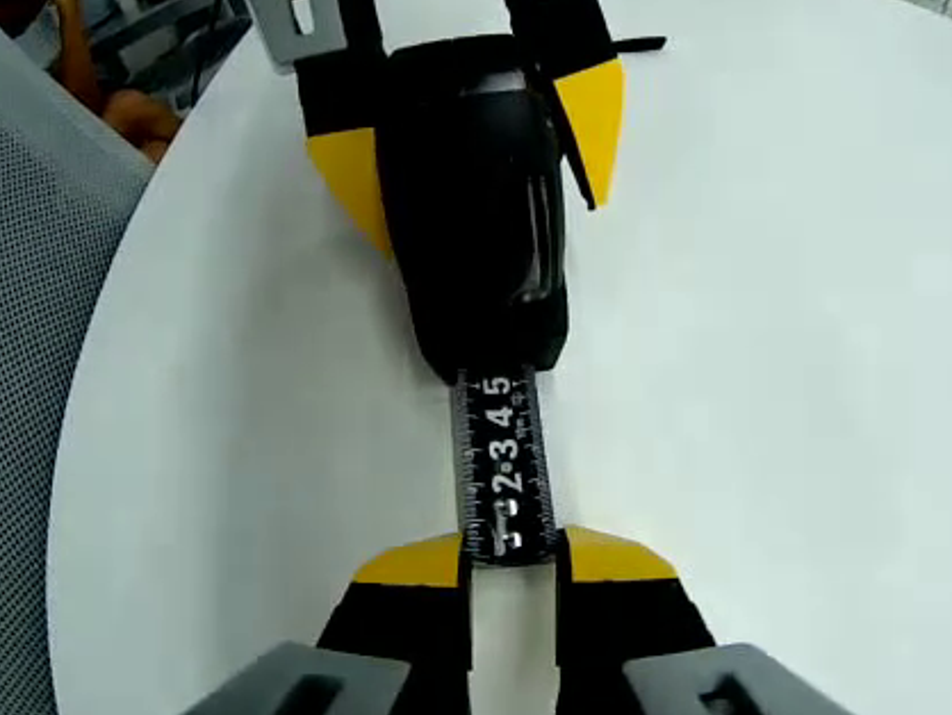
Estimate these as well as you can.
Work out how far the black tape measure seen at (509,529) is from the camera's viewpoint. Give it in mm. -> about 112 mm
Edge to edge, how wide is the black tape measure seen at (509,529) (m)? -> about 0.023 m
